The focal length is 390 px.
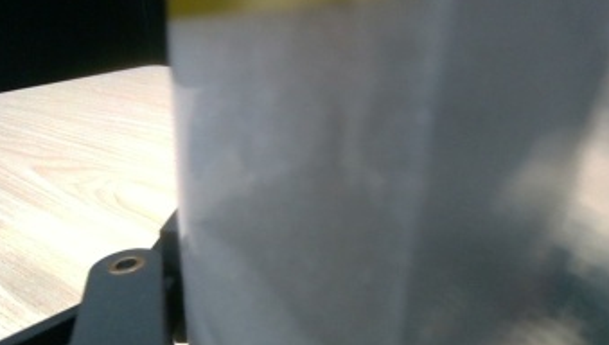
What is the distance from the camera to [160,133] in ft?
1.305

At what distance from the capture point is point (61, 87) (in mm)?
546

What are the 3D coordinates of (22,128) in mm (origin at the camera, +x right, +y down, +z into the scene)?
(-288, -45, 404)

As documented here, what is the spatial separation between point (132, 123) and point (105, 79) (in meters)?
0.213

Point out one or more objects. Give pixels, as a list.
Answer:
- pouch [385, 169]

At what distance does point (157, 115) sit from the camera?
44.7 centimetres

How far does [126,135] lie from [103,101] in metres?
0.140

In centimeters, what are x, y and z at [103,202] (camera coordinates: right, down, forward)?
(-14.1, 2.1, 27.8)

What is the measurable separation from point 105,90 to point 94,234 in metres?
0.362

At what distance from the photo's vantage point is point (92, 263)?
0.719ft

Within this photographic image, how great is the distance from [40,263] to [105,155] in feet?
0.488

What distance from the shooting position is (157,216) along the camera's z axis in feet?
0.856

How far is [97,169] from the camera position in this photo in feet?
1.058

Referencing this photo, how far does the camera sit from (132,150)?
360 mm

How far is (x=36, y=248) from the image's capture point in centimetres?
23.0
